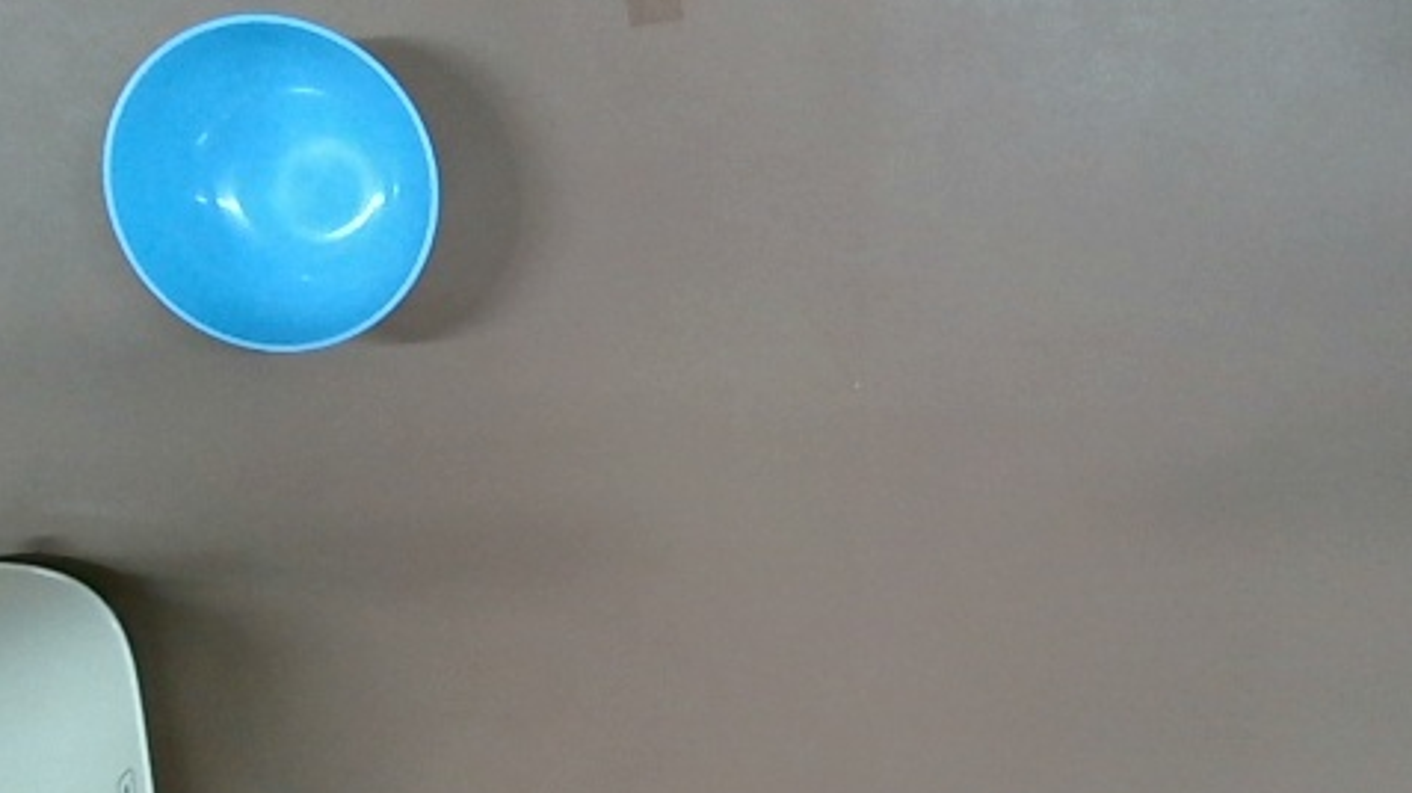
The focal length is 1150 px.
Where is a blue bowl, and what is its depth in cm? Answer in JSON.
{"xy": [273, 190], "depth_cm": 50.5}
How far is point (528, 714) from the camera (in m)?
0.579
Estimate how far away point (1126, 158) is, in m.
0.521
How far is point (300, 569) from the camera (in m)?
0.558
